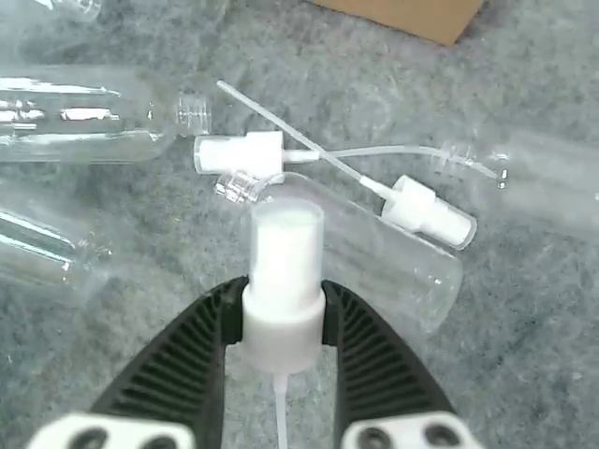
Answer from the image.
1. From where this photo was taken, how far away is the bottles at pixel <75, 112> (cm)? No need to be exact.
21 cm.
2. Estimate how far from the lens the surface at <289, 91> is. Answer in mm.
218 mm.
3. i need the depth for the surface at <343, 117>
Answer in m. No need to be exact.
0.22 m.
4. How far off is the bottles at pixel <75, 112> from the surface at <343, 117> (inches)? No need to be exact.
5 in.
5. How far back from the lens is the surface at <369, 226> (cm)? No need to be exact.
21 cm.
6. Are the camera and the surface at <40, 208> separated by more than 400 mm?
No.
